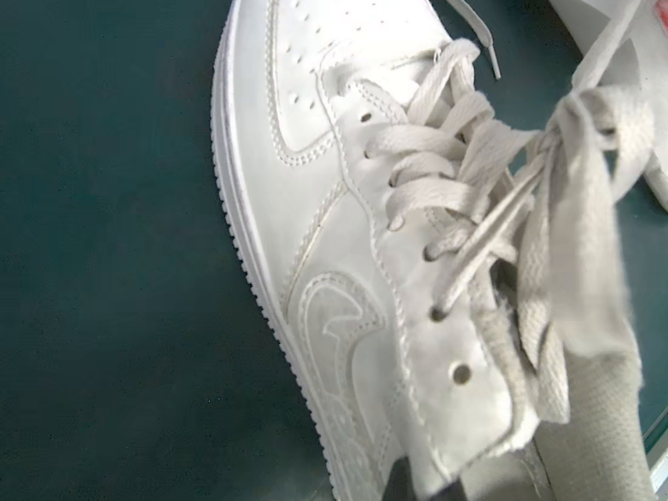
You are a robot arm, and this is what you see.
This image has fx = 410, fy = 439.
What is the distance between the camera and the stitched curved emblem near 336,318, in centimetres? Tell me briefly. Maybe 11.8 cm.
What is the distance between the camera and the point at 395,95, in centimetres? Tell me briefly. Maybe 14.5 cm.
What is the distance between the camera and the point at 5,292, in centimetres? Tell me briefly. Maybe 16.2 cm.
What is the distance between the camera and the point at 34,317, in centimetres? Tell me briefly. Maybe 16.1 cm.
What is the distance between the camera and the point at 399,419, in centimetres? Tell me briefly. Maybe 9.1 cm.
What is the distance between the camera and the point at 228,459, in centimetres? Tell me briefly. Maybe 16.0 cm.
